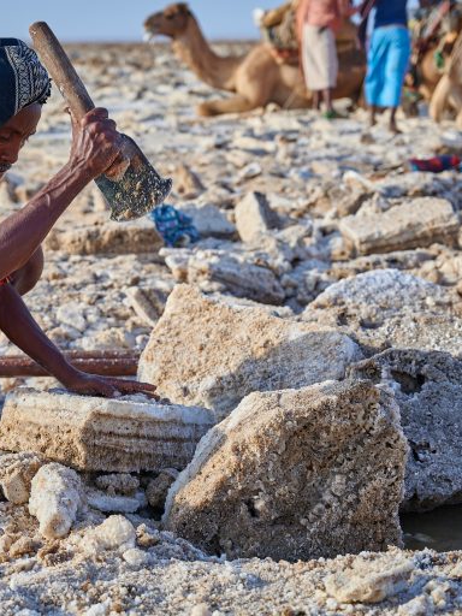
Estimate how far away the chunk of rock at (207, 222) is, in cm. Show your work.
Edges: (178, 205), (236, 236)
True size ≈ 43.0 cm
Size in the image = √((236 - 178)² + (236 - 205)²) = 66 px
Focal length ≈ 920 px
Depth = focal length · true size / size in the image = 920 · 43.0 / 66 = 599.4 cm
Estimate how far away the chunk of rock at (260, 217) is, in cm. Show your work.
Edges: (245, 194), (264, 233)
True size ≈ 28.6 cm
Size in the image = √((264 - 245)² + (233 - 194)²) = 43 px
Depth = focal length · true size / size in the image = 920 · 28.6 / 43 = 611.9 cm
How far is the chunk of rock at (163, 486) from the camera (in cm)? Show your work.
Edges: (170, 468), (152, 508)
True size ≈ 12.4 cm
Size in the image = √((170 - 152)² + (508 - 468)²) = 44 px
Depth = focal length · true size / size in the image = 920 · 12.4 / 44 = 259.3 cm
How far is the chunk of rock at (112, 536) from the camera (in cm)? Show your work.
Edges: (81, 541), (136, 531)
True size ≈ 13.6 cm
Size in the image = √((136 - 81)² + (541 - 531)²) = 56 px
Depth = focal length · true size / size in the image = 920 · 13.6 / 56 = 223.4 cm
